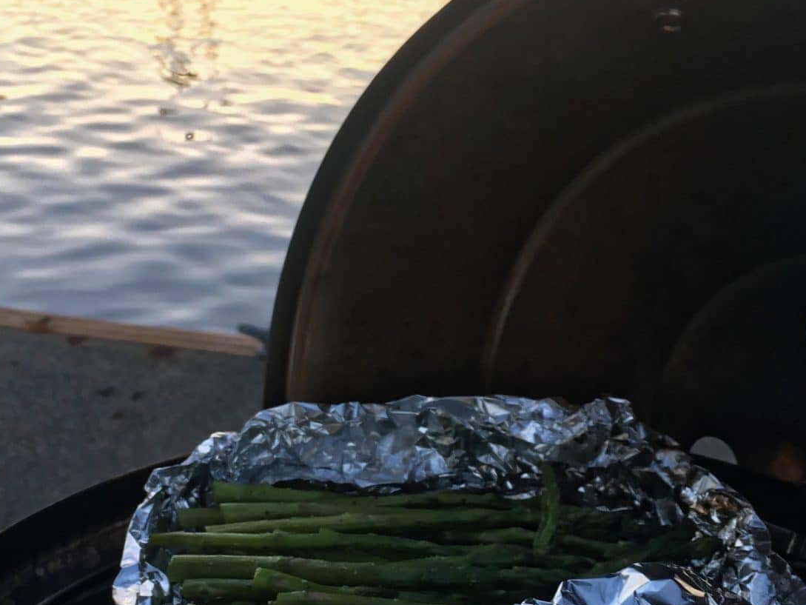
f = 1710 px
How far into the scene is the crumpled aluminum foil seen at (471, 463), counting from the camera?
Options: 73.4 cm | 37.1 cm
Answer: 73.4 cm
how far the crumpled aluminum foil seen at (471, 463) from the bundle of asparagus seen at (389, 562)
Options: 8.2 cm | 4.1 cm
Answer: 8.2 cm
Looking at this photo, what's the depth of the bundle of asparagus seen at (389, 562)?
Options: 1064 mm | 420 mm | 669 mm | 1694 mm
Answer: 669 mm
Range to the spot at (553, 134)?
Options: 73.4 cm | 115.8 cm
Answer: 73.4 cm
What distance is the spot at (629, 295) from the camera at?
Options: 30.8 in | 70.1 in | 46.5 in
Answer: 30.8 in
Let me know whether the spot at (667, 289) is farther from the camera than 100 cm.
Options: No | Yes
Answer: No
